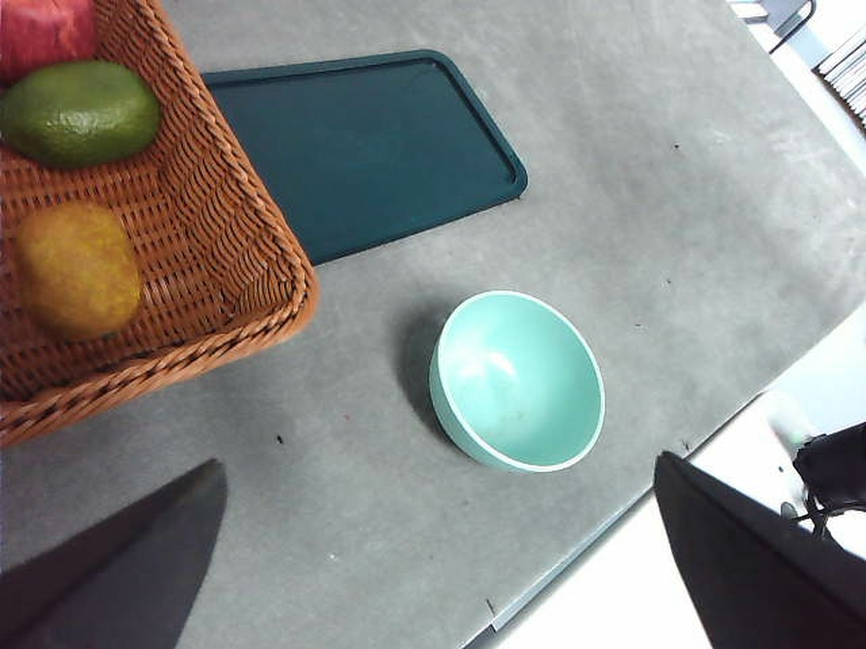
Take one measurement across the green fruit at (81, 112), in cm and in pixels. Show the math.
True span: about 5.8 cm
Edge pixels: (81, 61), (81, 168)
Apparent span = 168 - 61 = 107 px
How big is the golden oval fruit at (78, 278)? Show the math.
True span: about 6.6 cm
Edge pixels: (57, 206), (96, 337)
Apparent span = sqrt((96 - 57)^2 + (337 - 206)^2) = 137 px
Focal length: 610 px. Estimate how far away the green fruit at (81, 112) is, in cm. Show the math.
Distance from the camera = focal length * true span / apparent span = 610 * 5.8 / 107 = 33.1 cm
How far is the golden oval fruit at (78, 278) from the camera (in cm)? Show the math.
Distance from the camera = focal length * true span / apparent span = 610 * 6.6 / 137 = 29.4 cm
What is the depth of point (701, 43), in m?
0.834
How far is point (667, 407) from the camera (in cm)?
50.5
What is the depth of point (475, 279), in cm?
47.8
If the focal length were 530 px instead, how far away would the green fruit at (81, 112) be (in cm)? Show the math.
Distance from the camera = focal length * true span / apparent span = 530 * 5.8 / 107 = 28.7 cm
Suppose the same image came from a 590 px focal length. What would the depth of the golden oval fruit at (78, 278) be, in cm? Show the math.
Distance from the camera = focal length * true span / apparent span = 590 * 6.6 / 137 = 28.4 cm
